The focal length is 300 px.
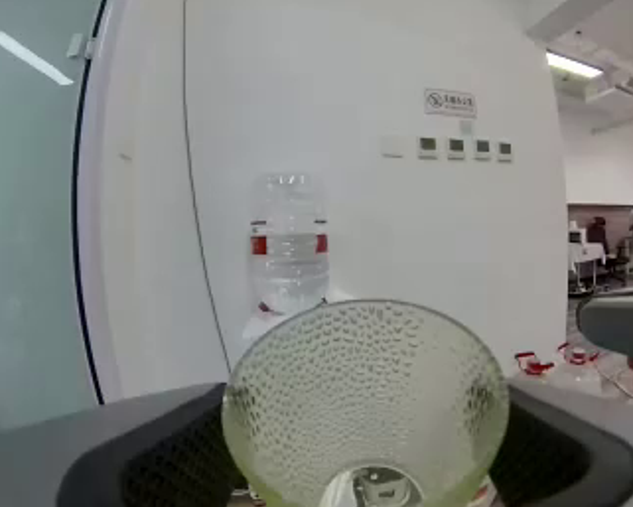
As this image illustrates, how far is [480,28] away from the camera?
1.12 m

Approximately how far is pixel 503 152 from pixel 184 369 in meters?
1.69

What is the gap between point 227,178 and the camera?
1.10 metres

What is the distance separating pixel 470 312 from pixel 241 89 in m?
1.36

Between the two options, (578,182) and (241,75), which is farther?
(578,182)

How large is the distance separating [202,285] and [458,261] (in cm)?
105.4

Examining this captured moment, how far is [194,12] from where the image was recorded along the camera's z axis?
1.03m

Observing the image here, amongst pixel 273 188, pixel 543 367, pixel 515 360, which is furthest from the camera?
pixel 515 360

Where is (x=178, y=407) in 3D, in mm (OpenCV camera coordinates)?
(-41, 45, 81)

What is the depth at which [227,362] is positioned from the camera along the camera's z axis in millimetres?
1153

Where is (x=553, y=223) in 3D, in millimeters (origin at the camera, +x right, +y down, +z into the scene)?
(1190, -136, 1218)

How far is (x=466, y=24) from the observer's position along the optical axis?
1.11 m

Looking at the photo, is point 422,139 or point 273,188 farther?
point 422,139

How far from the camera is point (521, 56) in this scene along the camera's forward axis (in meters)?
1.15

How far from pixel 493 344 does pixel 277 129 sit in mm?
1361

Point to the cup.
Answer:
(367, 415)

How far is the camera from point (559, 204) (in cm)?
121.3

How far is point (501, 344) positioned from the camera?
1.24 meters
